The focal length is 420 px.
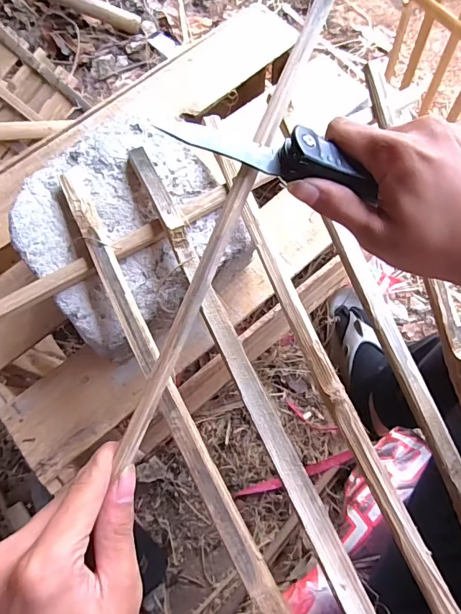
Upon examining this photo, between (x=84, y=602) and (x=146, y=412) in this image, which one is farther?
(x=146, y=412)

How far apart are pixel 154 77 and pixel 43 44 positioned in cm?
62.5

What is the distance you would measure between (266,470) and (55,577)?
593 mm

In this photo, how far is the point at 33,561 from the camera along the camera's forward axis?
18.6 centimetres

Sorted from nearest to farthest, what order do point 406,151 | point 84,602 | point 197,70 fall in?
point 84,602, point 406,151, point 197,70

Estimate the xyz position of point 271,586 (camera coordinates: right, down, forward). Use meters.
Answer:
(0.028, 0.185, 0.284)

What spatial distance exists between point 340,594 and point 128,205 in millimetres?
350

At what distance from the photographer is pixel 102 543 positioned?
0.219m

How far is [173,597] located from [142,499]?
0.155 m

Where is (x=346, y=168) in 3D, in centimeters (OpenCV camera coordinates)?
(6.7, -8.0, 23.7)

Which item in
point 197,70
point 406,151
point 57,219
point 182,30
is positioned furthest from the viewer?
point 182,30

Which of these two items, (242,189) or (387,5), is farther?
(387,5)

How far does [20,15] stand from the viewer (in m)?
1.022

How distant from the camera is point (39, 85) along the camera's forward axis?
0.785m

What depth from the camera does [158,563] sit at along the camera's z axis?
0.706 m

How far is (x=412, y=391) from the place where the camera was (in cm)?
33.7

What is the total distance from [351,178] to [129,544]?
0.235 m

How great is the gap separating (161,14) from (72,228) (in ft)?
3.091

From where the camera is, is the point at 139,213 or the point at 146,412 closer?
the point at 146,412

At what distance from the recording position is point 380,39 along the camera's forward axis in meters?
1.038

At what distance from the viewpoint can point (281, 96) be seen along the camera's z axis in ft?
0.795

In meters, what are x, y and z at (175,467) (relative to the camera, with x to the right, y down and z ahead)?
(-0.094, 0.275, 0.729)

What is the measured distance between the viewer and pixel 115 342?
37.3cm
